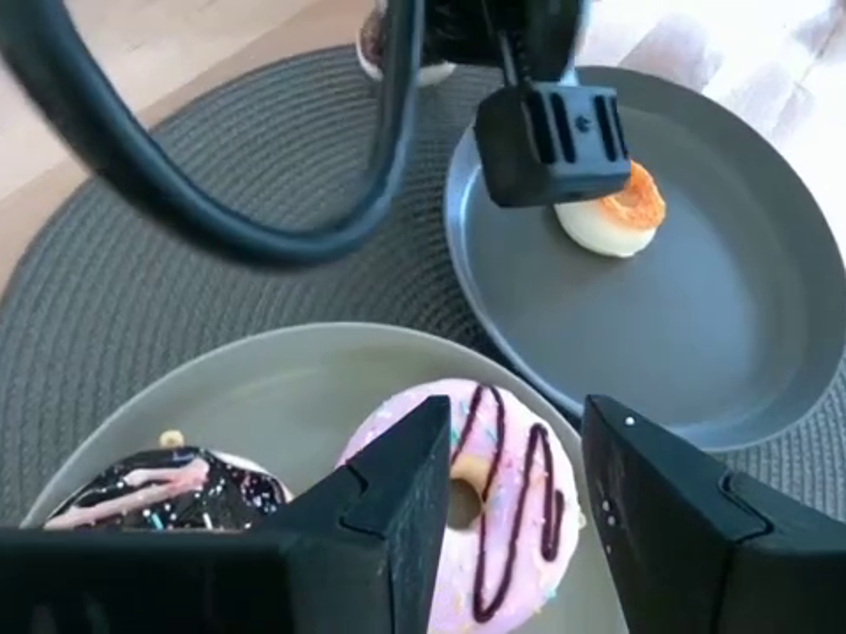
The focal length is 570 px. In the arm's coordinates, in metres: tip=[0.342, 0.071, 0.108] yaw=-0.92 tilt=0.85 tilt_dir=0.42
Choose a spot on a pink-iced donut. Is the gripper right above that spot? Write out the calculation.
Pink-iced donut: at (492, 513)
Going straight down, the gripper lands at: (403, 512)
Error right in the image ≈ 0.024 m
Error up in the image ≈ -0.003 m
Image right, in the arm's axes = (cos(yaw), sin(yaw)) = (cos(-0.92), sin(-0.92)) = (0.606, -0.796)
Image up, in the arm's axes = (-sin(yaw), cos(yaw)) = (0.796, 0.606)
Move = error right × image right + error up × image up = 0.024 × (0.606, -0.796) + (-0.003) × (0.796, 0.606) = (0.012, -0.021) m
Goal = tip + move = (0.342, 0.071) + (0.012, -0.021) = (0.354, 0.050) m
Distance to move = √(0.012² + (-0.021)²) = 0.024 m
Lined up (within 0.02 m)? 0.024 ≥ 0.02, so no
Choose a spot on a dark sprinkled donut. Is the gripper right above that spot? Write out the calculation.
Dark sprinkled donut: at (150, 493)
Going straight down, the gripper lands at: (403, 512)
Error right in the image ≈ -0.079 m
Error up in the image ≈ -0.003 m
Image right, in the arm's axes = (cos(yaw), sin(yaw)) = (cos(-0.92), sin(-0.92)) = (0.606, -0.796)
Image up, in the arm's axes = (-sin(yaw), cos(yaw)) = (0.796, 0.606)
Move = error right × image right + error up × image up = -0.079 × (0.606, -0.796) + (-0.003) × (0.796, 0.606) = (-0.050, 0.061) m
Goal = tip + move = (0.342, 0.071) + (-0.050, 0.061) = (0.292, 0.132) m
Distance to move = √((-0.050)² + 0.061²) = 0.079 m
Lined up (within 0.02 m)? 0.079 ≥ 0.02, so no
